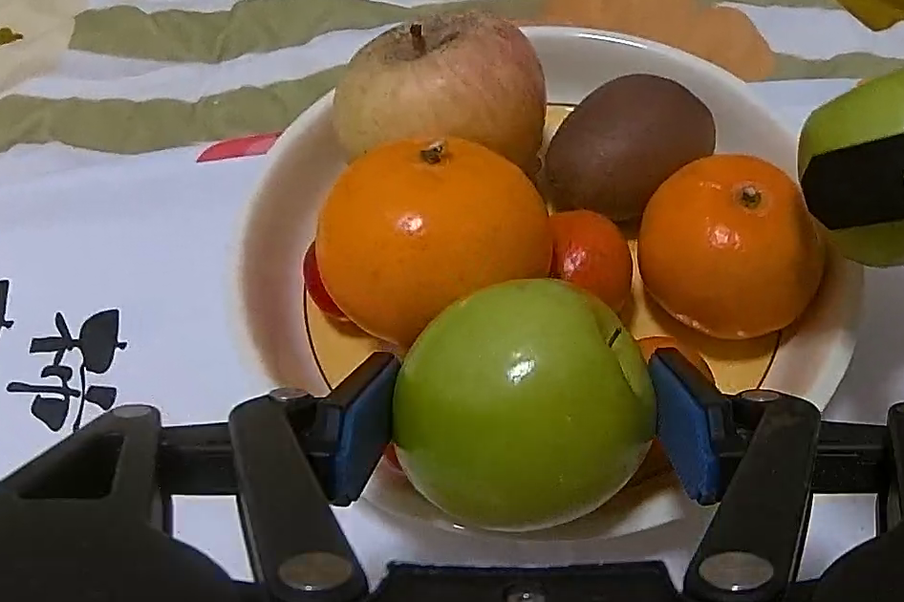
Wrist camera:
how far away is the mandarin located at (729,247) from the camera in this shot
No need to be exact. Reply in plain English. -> Looks like 19 centimeters.
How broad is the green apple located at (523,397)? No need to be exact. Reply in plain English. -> That'd be about 5 centimeters.
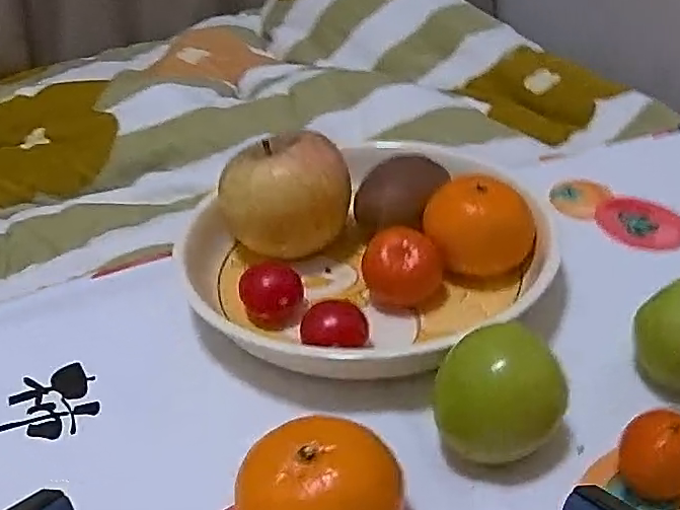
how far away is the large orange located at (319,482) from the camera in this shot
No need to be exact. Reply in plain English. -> Looks like 25 centimeters.
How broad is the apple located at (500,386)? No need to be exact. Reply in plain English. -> That'd be about 5 centimeters.
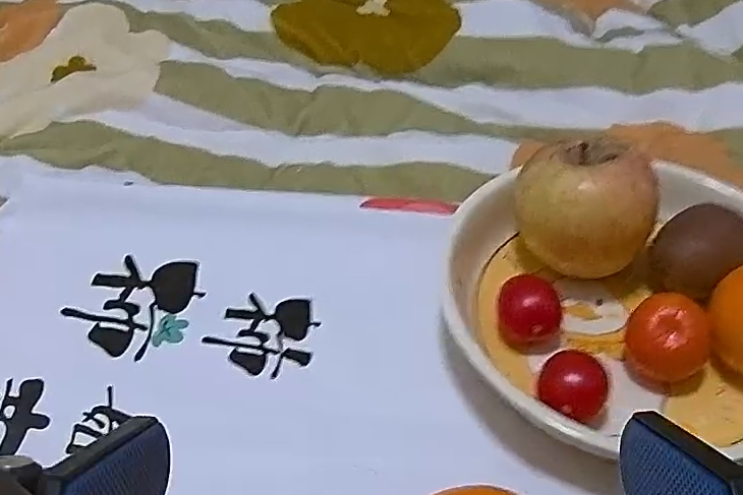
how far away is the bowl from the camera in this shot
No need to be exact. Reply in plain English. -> Looks like 31 centimeters.
